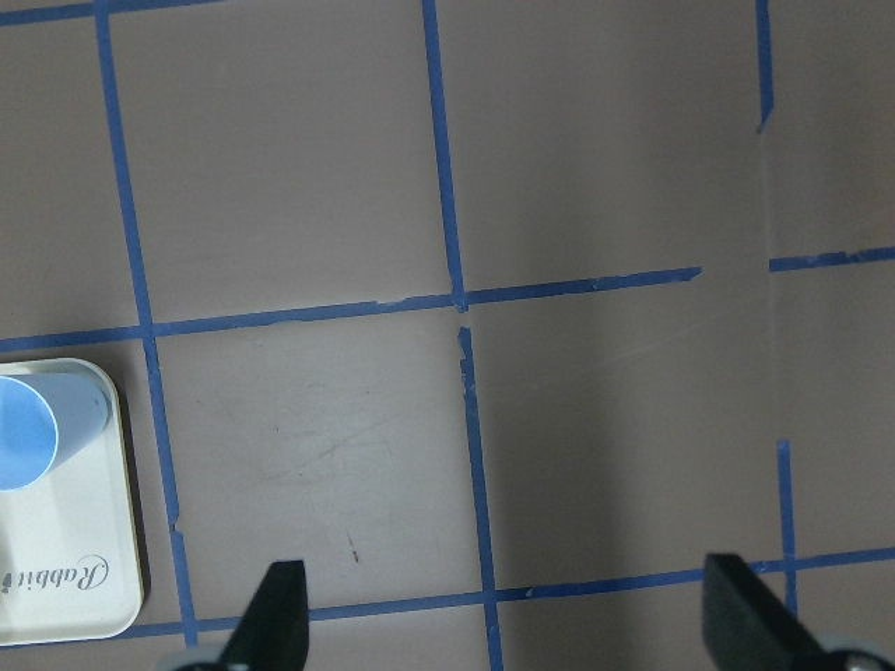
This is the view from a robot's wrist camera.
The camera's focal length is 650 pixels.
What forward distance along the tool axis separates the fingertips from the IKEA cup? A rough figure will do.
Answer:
26 cm ahead.
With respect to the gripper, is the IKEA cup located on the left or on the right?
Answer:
left
